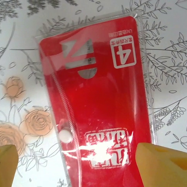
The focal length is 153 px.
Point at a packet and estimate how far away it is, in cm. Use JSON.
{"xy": [101, 89], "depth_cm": 12.2}
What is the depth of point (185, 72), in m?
0.12
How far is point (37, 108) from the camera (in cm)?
14.0
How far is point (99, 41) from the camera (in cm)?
11.6
